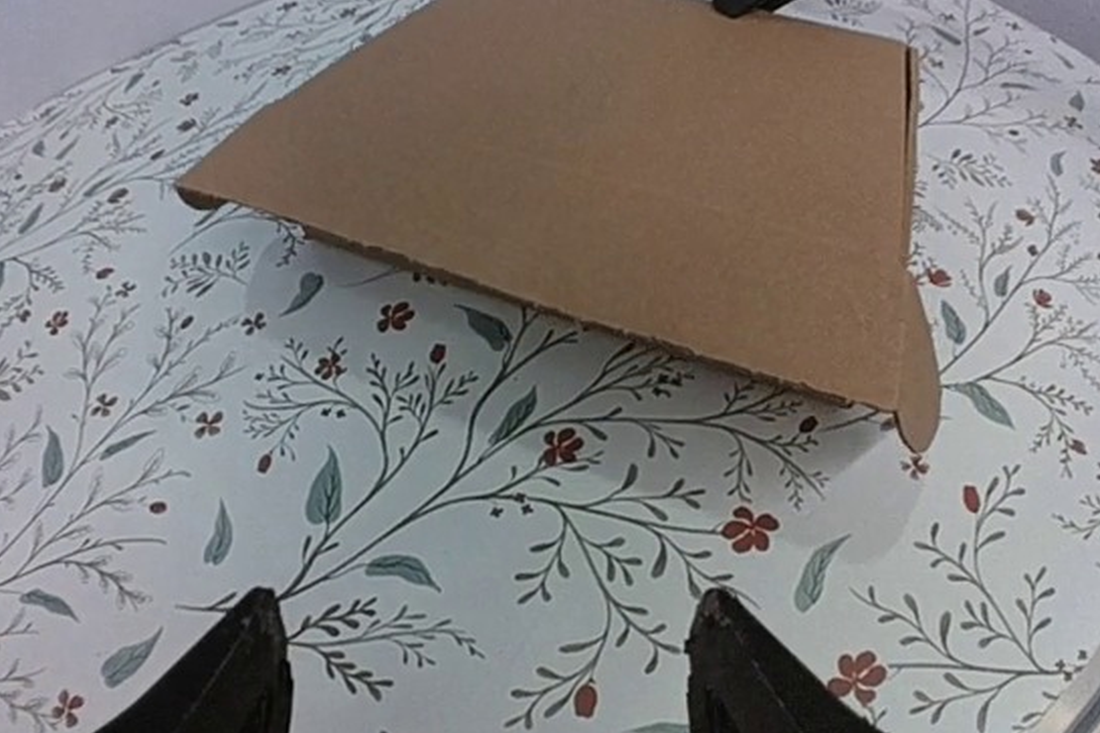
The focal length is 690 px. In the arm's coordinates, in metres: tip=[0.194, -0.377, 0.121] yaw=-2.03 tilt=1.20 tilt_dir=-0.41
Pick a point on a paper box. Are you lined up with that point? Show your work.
Paper box: pixel (638, 164)
Where the gripper would land if it went straight down: (533, 721)
Error right in the picture ≈ 0.047 m
Error up in the picture ≈ 0.171 m
Picture right, in the arm's axes = (cos(yaw), sin(yaw)) = (cos(-2.03), sin(-2.03)) = (-0.443, -0.896)
Picture up, in the arm's axes = (-sin(yaw), cos(yaw)) = (0.896, -0.443)
Move = error right × picture right + error up × picture up = 0.047 × (-0.443, -0.896) + 0.171 × (0.896, -0.443) = (0.132, -0.118) m
New position = tip + move = (0.194, -0.377) + (0.132, -0.118) = (0.326, -0.495) m
Length of the move = √(0.132² + (-0.118)²) = 0.177 m
Lined up (within 0.02 m)? 0.177 ≥ 0.02, so no
